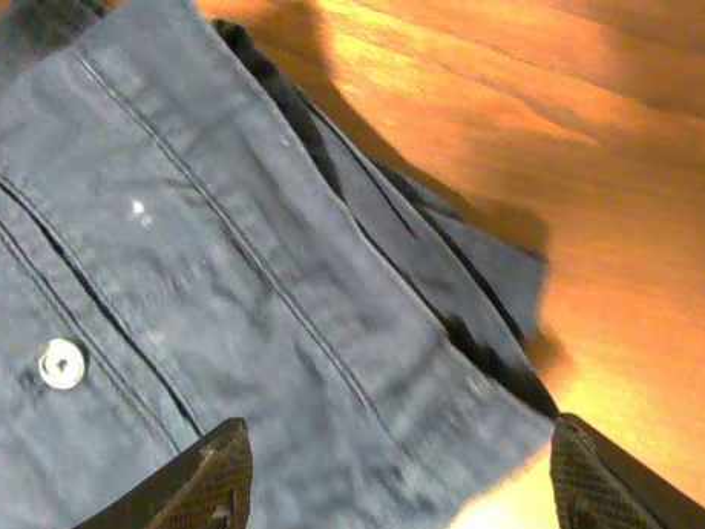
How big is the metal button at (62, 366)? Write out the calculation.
Actual size ~ 2.2 cm
Opposite edges: (62, 339), (62, 390)
Size in the image = 390 - 339 = 51 px
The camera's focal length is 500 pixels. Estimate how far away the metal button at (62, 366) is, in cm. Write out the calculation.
Depth = focal length * actual size / size in the image = 500 * 2.2 / 51 = 21.6 cm
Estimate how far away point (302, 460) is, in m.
0.203
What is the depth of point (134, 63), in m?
0.207
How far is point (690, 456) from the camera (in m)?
0.198
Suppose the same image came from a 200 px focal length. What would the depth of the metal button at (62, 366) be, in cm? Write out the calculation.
Depth = focal length * actual size / size in the image = 200 * 2.2 / 51 = 8.6 cm
